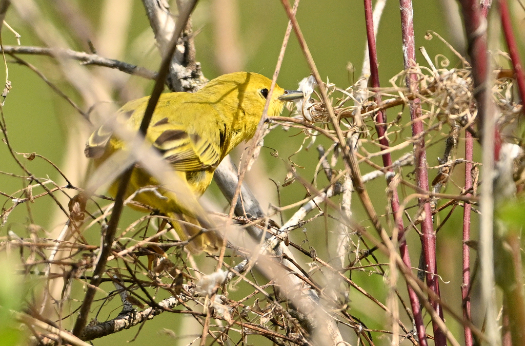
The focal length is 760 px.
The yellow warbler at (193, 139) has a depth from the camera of 29.8 centimeters.
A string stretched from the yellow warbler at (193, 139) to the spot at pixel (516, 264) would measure 15.7 centimeters.
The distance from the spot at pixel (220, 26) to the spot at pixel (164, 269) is 12.8 centimeters.
